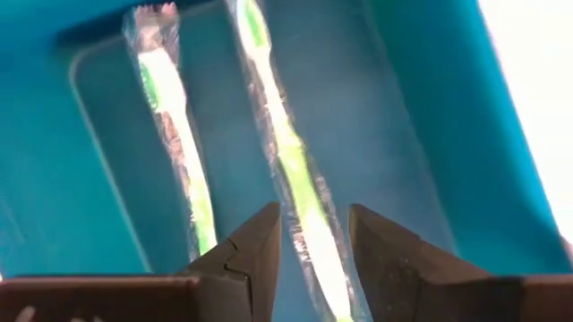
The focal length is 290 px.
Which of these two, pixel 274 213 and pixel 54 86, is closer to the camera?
pixel 274 213

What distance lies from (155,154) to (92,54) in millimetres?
64

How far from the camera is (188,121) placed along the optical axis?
0.156 meters

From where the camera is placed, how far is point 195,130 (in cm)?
16.0

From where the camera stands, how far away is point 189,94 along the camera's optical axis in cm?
15.9

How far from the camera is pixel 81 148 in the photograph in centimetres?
15.8

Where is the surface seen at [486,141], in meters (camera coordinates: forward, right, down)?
(0.120, 0.082, -0.009)

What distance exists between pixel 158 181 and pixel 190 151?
25 mm

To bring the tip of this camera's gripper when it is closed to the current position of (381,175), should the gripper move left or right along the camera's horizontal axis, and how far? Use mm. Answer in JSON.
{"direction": "right", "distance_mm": 42}

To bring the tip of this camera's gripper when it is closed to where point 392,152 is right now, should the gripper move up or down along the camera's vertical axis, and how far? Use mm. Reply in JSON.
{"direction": "up", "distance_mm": 25}

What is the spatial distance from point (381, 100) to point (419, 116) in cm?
2.2

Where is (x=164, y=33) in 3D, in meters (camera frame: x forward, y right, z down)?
(0.145, -0.063, -0.066)

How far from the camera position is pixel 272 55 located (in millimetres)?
159

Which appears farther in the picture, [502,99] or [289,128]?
[289,128]

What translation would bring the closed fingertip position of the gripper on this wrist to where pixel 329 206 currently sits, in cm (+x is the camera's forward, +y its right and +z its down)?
(5.3, 1.2, 0.5)

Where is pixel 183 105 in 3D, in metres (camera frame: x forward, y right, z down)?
(0.153, -0.055, -0.031)

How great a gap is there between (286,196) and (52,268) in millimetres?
137

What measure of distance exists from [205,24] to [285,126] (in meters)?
0.070

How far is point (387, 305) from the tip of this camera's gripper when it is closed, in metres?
0.042

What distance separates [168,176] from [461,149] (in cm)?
15.1

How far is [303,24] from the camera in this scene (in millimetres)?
159

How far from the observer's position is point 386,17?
0.497 ft

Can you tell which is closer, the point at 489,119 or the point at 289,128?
the point at 489,119

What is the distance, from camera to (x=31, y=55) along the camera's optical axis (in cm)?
14.3

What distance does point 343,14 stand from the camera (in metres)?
0.159
